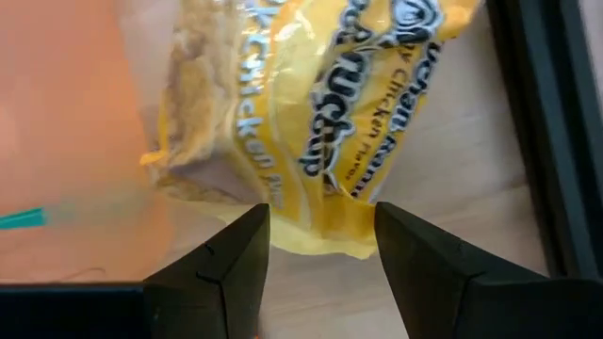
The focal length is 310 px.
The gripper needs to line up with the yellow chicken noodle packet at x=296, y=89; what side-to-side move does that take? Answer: 1.2cm left.
